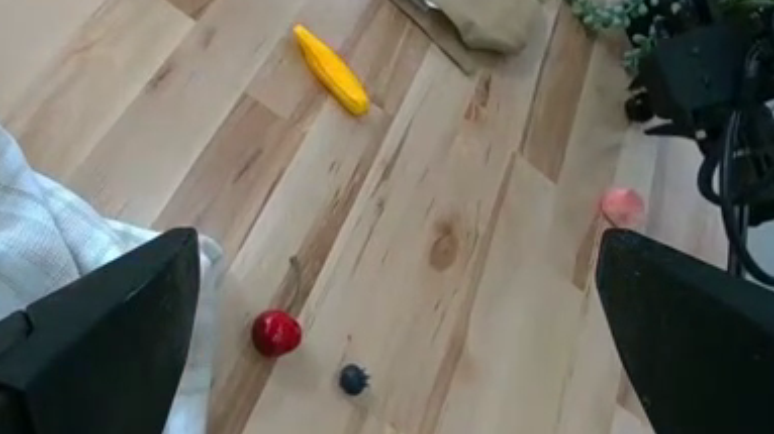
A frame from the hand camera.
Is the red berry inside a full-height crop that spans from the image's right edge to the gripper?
No.
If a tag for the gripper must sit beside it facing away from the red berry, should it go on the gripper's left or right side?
Right.
